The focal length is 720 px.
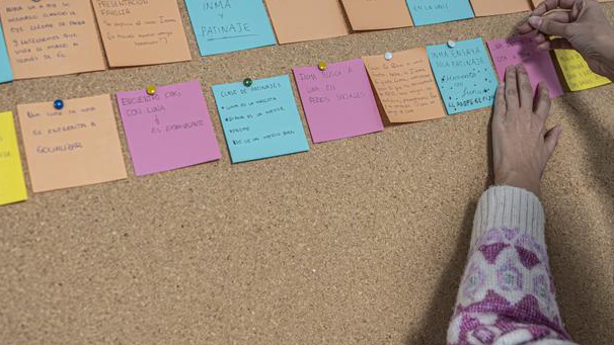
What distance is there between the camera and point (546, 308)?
0.71 m

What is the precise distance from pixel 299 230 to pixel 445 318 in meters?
0.21

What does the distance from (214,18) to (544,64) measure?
0.47 m

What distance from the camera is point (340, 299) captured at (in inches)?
32.1

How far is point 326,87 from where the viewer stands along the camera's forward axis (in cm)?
87

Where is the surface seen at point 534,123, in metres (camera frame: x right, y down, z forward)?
(0.30, -0.06, 0.94)

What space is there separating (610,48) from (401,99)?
29cm

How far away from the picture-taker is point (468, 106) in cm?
93

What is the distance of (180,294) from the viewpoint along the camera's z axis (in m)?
0.76

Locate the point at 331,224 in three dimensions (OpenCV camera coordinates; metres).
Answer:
(0.03, 0.06, 0.83)

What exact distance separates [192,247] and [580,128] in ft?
1.84

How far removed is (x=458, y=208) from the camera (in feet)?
2.93

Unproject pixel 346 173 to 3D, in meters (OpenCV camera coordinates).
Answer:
(0.05, 0.00, 0.85)

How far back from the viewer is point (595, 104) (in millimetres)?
999

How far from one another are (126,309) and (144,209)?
0.10m

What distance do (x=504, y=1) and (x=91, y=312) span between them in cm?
68

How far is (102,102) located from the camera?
77 cm

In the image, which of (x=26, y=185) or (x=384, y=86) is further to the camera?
(x=384, y=86)

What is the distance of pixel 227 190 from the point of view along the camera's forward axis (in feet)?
2.62

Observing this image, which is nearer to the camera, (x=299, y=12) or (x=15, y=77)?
(x=15, y=77)

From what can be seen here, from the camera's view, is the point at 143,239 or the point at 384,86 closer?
the point at 143,239
